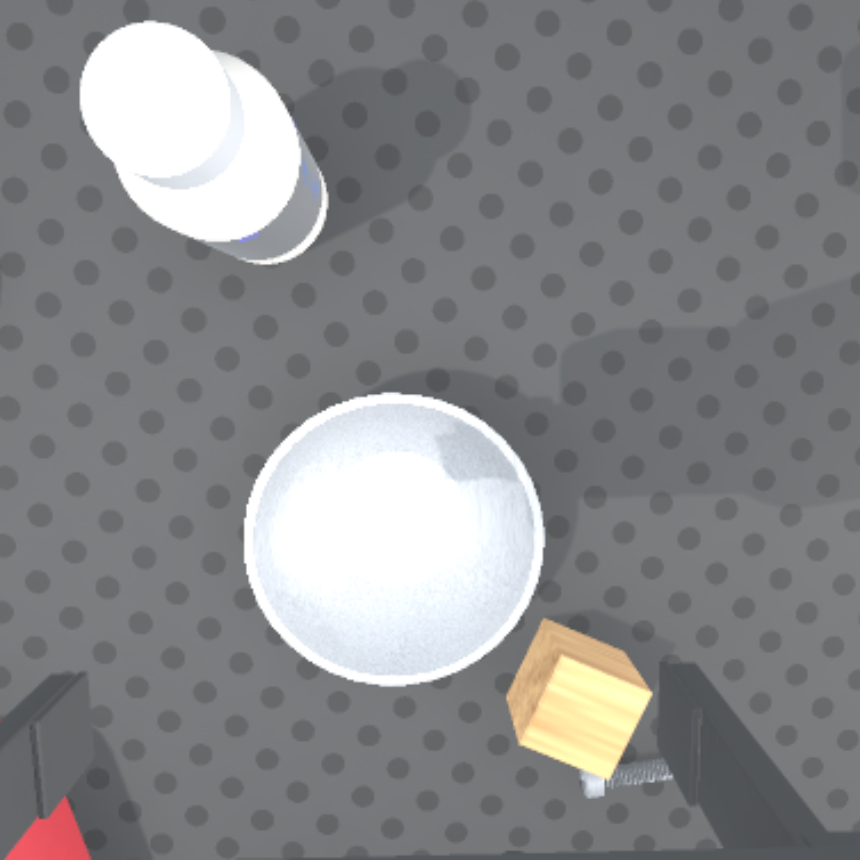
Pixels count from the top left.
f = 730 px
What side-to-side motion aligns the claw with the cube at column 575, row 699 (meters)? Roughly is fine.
0.06 to the right
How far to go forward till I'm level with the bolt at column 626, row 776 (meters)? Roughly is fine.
0.14
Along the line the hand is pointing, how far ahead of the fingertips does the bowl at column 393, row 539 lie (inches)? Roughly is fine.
6
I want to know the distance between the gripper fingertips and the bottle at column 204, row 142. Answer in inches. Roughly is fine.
5
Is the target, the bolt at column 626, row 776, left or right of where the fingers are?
right
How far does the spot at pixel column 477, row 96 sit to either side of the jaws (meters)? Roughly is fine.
0.03 to the right
